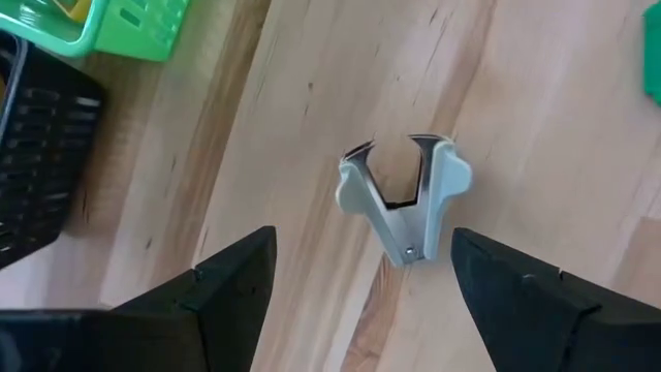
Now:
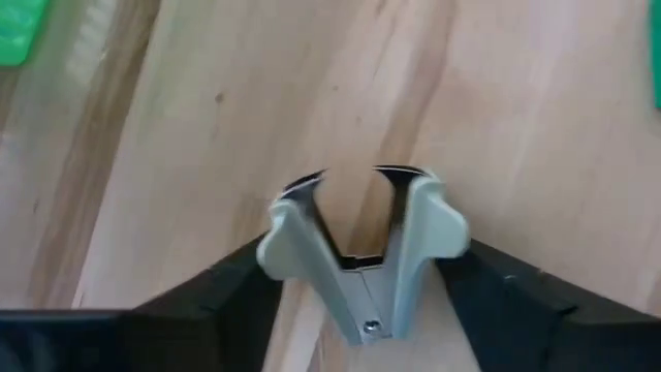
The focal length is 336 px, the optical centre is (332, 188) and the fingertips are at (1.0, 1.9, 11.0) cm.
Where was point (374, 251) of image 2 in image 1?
[409, 196]
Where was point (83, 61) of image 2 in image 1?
[207, 59]
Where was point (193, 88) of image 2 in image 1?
[290, 79]
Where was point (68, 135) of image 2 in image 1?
[197, 113]
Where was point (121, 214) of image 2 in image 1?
[235, 171]
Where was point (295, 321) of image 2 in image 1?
[363, 250]
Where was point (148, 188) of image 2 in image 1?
[255, 152]
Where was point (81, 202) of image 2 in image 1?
[206, 163]
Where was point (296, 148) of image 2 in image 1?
[366, 124]
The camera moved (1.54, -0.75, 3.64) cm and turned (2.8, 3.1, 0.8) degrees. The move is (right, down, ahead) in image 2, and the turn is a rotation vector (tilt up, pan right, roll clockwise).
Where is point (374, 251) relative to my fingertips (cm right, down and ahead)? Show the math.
Same point in image 1: (409, 196)
Lens distortion: small
With the camera's turn undone = (409, 196) rotated by (-2.8, -3.1, -0.8) degrees = (390, 211)
Shift in y = 211 - 251 = -40 px
Pixels from centre = 211 - 188 = 23 px
Depth = (focal length × move down - pixels from centre × move ahead) / shift = (336 × (-0.75) - 23 × 3.64) / (-40) = (-252 - 83.72) / (-40) = -335.72 / (-40) = 8.4 cm
Right of the camera = (x - centre x) × depth / focal length = (374 - 332) × 8.4 / 336 = 1.1 cm
Down from the camera = (y - centre y) × depth / focal length = (251 - 188) × 8.4 / 336 = 1.6 cm
From the fingertips = (right, down, depth) - fingertips = (1.1, 1.6, 8.4) - (1.0, 1.9, 11.0) = (0.1, -0.3, -2.6) cm
If I closed now, would that point be between the fingertips? maybe
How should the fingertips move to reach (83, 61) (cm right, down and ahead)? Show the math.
Same point in image 1: (207, 59)
Lens distortion: small
With the camera's turn undone = (207, 59) rotated by (-2.8, -3.1, -0.8) degrees = (187, 77)
Shift in x = 187 - 83 = 104 px
Pixels from centre = 187 - 332 = -145 px
Depth = (focal length × move right - pixels from centre × move ahead) / shift = (336 × 1.54 - (-145) × 3.64) / 104 = (517.44 - (-527.8)) / 104 = 1045.24 / 104 = 10.1 cm
Right of the camera ≈ -7.7 cm
Down from the camera ≈ -3.9 cm
From the fingertips = (right, down, depth) - fingertips = (-7.7, -3.9, 10.1) - (1.0, 1.9, 11.0) = (-8.7, -5.8, -0.9) cm
If I closed now, would that point be between the fingertips? no
